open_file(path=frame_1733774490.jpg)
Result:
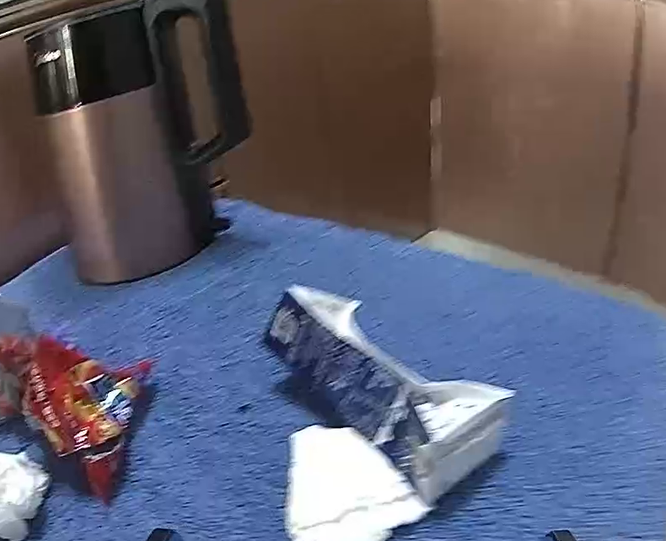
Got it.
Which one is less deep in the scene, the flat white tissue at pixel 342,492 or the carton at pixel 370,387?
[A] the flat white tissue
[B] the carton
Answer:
A
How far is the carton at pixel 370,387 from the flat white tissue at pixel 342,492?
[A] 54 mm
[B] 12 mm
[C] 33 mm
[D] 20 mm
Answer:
A
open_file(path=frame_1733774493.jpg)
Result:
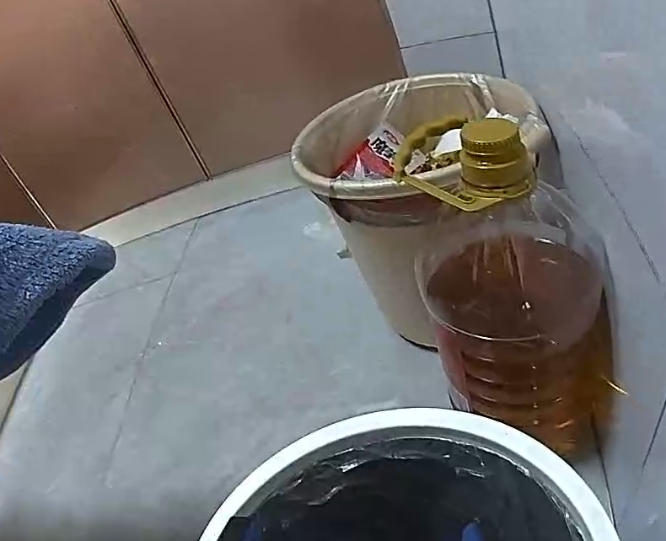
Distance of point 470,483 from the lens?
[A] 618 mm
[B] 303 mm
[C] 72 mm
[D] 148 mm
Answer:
B
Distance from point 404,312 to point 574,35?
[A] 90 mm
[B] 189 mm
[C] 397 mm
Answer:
C
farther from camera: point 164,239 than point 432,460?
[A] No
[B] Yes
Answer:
B
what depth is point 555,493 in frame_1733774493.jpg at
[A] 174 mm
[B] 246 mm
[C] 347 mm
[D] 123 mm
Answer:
B
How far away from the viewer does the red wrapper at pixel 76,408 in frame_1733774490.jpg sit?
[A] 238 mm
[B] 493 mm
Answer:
A
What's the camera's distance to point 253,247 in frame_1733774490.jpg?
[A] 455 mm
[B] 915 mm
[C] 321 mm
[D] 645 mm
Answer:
A
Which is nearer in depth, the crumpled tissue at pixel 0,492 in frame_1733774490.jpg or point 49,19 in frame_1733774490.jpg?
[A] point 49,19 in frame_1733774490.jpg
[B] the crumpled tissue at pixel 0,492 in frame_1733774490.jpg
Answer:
B
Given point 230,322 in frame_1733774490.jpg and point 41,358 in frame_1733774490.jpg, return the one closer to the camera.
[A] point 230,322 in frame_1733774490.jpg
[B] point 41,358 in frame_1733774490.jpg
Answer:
B
